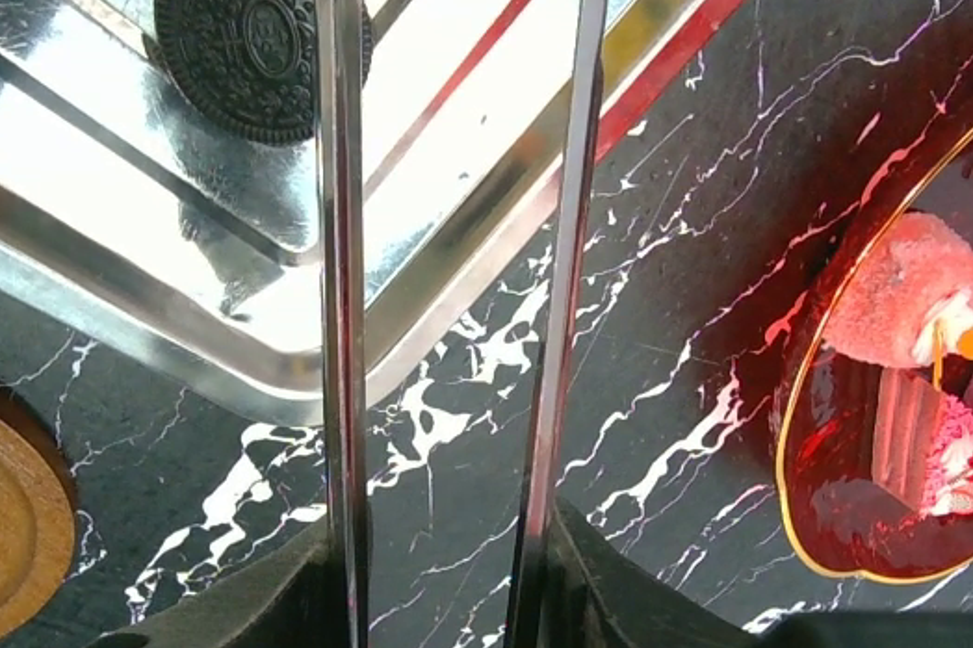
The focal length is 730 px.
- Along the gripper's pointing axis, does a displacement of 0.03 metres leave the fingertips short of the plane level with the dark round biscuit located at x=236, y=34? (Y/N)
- Y
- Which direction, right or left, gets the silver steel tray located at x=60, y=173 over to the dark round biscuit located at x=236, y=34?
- Right
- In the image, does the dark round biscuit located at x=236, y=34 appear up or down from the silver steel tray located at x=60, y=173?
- Up
